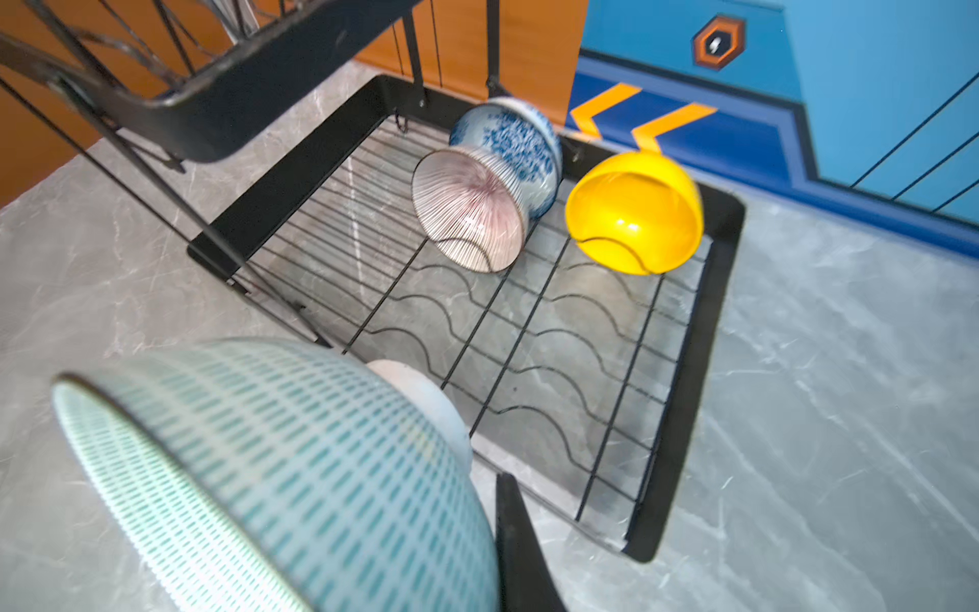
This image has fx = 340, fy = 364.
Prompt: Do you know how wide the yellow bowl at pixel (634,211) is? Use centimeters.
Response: 11 cm.

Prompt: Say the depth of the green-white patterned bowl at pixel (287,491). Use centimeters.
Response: 4 cm.

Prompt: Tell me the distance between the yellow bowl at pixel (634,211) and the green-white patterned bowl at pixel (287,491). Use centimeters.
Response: 34 cm.

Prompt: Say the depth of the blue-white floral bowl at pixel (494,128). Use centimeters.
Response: 35 cm.

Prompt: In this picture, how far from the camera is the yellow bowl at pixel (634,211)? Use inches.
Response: 13 in.

